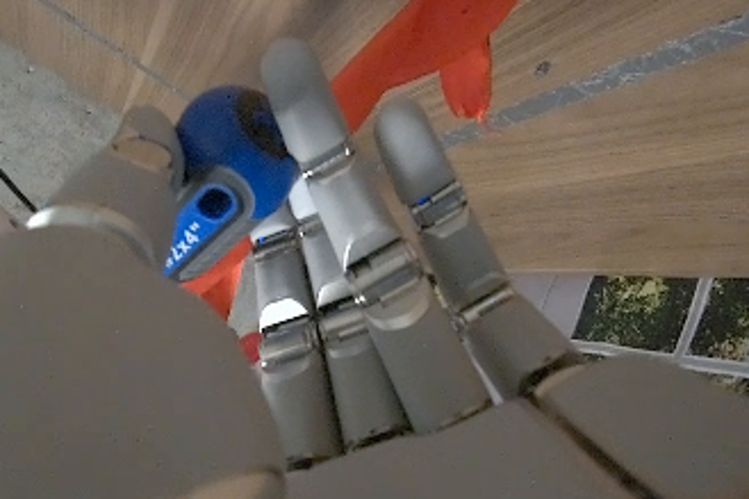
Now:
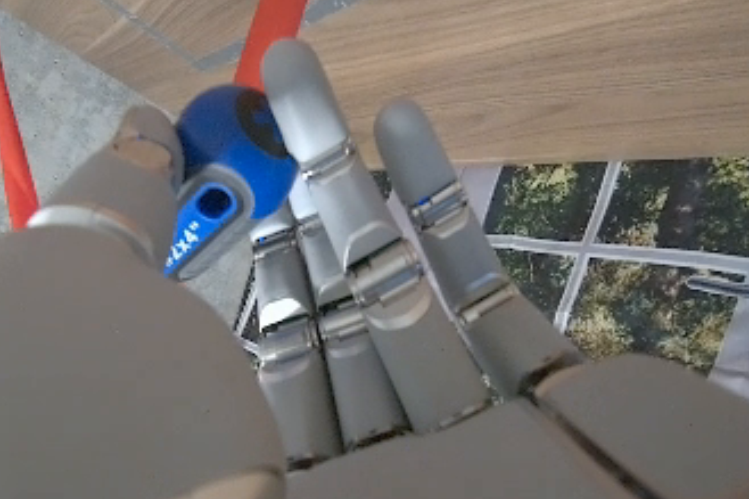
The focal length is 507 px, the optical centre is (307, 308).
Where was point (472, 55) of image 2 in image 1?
[555, 187]
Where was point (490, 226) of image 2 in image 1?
[581, 332]
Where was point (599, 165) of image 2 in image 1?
[690, 280]
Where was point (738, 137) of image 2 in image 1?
out of view
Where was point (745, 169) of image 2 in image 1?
out of view
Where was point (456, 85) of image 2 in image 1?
[542, 209]
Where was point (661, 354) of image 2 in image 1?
out of view
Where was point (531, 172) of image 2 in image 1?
[622, 283]
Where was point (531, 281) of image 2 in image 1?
hidden
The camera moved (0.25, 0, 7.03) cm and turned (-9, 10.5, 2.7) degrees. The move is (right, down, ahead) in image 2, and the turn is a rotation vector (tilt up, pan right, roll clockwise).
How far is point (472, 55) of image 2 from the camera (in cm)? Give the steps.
Match in image 1: (555, 187)
Lens distortion: small, but non-square pixels can throw off triangulation
Depth by eye ≈ 39.6 cm
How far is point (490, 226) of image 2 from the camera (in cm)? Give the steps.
Match in image 1: (581, 332)
Lens distortion: small
Corrected for the turn = (581, 332) rotated by (9, -10.5, -2.7) degrees = (471, 243)
Shift in x = 471 - 490 = -19 px
Pixels from centre = 471 - 307 = 164 px
Depth = (focal length · move right - pixels from centre · move ahead) / shift = (507 · 0.25 - 164 · 7.03) / (-19) = (126.75 - 1152.92) / (-19) = -1026.17 / (-19) = 54.0 cm
